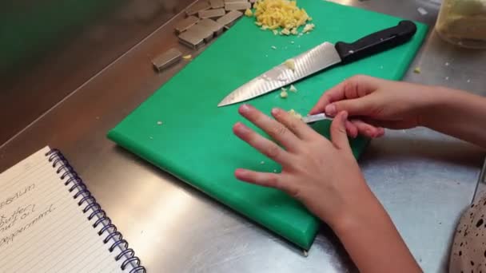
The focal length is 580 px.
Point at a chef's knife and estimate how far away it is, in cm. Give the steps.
Location: (321, 61)
Opposite edges: (217, 105), (416, 25)
Span in pixels = sqrt((416 - 217)^2 + (105 - 25)^2) = 214 px
Physical span ≈ 29.5 cm
Distance = focal length * physical span / span in pixels = 580 * 29.5 / 214 = 80.0 cm
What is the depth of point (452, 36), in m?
0.876
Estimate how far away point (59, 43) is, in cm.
79.5
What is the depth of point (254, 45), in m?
0.863
